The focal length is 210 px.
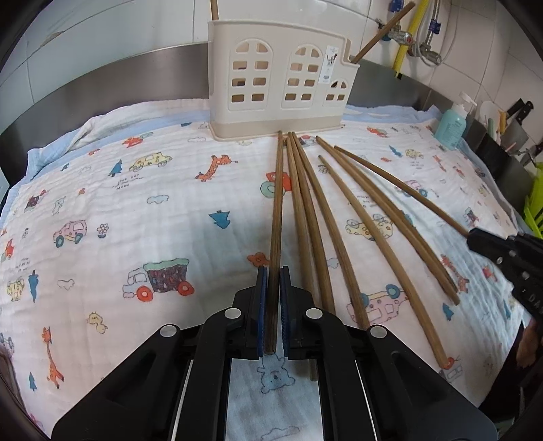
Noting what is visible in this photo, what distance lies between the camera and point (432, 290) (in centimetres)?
13.2

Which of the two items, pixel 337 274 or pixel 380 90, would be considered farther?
pixel 380 90

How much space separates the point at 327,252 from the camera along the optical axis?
14.9cm

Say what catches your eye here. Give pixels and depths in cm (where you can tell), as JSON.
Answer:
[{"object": "knife rack", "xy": [493, 151]}, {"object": "cream holder", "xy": [282, 81], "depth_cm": 19.3}]

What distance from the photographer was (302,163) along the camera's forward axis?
0.211 meters

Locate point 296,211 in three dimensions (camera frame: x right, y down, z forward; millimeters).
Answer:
(18, -7, 169)

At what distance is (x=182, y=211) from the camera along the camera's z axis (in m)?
0.158

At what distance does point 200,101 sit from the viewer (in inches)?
10.89

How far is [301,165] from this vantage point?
0.207 metres

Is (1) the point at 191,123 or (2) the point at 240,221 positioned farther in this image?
(1) the point at 191,123

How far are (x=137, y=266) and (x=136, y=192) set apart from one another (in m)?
0.078

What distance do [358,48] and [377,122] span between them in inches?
6.96

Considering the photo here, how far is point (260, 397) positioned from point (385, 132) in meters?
0.402

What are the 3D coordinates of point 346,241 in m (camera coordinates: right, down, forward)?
(0.057, 0.017, 0.157)

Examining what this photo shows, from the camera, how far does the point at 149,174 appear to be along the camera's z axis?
180 millimetres

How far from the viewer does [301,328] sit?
0.075m

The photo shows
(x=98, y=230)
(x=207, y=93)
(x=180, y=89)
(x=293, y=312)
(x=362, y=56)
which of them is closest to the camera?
(x=293, y=312)

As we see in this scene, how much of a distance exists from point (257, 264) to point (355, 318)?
76 mm
